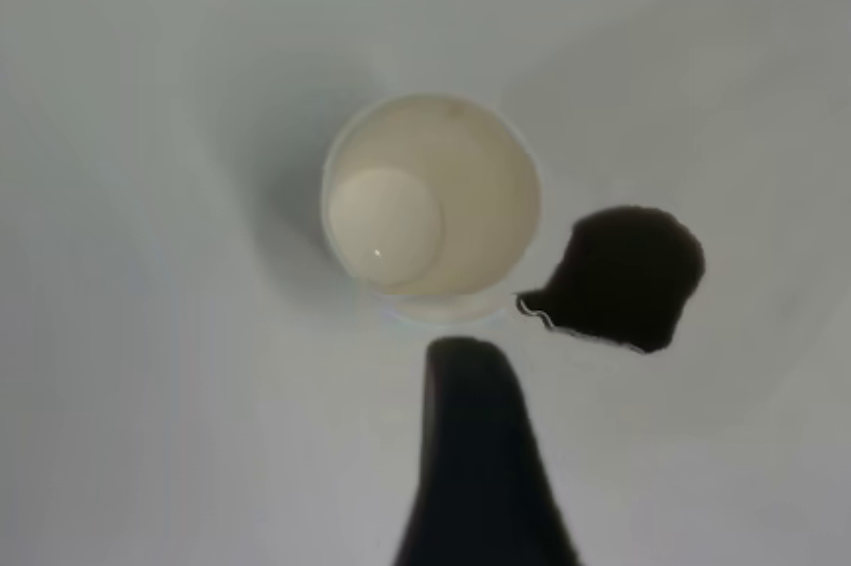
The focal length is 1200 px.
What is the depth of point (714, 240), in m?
0.605
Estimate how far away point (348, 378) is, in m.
0.577
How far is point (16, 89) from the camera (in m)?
0.595
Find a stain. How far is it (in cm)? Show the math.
Position in the image: (627, 276)
Opposite edges: (585, 337), (647, 209)
Size in the image = √((647 - 585)² + (337 - 209)²) = 142 px
Physical size ≈ 7.2 cm
Depth = focal length · physical size / size in the image = 1200 · 7.2 / 142 = 60.8 cm
